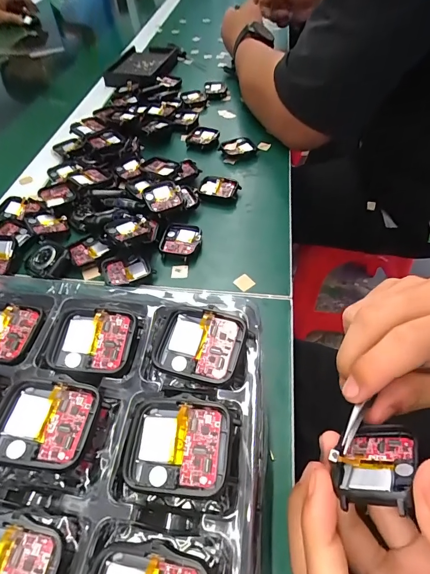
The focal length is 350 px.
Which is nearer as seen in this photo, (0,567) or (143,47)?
(0,567)

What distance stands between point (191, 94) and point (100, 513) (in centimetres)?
57.5

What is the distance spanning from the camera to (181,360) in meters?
0.17

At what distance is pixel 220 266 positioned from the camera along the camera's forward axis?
13.19 inches

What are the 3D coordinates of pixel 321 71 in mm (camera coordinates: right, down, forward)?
(120, -243, 392)

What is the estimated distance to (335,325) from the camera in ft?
3.50

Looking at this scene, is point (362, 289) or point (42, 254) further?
point (362, 289)

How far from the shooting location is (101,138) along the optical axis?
17.53 inches

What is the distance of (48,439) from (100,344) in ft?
0.17

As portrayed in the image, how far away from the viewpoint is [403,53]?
357 millimetres

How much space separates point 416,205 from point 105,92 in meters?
0.58

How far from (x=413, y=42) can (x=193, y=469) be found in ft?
1.39

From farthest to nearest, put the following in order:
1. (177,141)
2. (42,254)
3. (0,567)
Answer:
1. (177,141)
2. (42,254)
3. (0,567)

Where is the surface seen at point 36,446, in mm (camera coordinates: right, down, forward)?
(-75, 67, 147)

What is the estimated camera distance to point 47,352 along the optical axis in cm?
18.0

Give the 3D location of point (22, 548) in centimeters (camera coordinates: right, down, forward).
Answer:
(-7.0, 9.5, 12.7)

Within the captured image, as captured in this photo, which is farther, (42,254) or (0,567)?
(42,254)

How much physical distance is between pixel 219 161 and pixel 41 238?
23.7 cm

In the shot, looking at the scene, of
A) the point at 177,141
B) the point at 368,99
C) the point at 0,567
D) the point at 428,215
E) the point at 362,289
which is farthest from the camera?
the point at 362,289

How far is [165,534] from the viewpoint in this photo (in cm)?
13.6

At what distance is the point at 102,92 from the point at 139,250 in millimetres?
416

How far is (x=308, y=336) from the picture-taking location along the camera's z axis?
3.754ft

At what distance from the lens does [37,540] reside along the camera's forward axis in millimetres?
129
